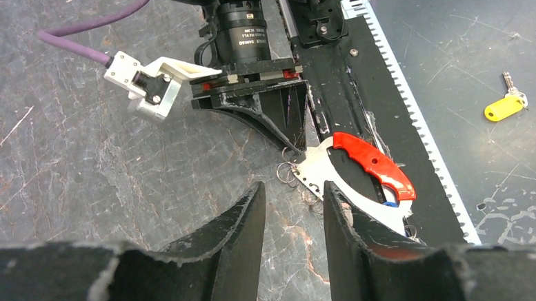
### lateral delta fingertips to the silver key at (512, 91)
Right 274 mm.

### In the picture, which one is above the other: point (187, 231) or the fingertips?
The fingertips.

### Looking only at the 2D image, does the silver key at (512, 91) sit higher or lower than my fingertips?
Higher.

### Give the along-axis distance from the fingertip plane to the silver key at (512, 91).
Roughly 211 mm.

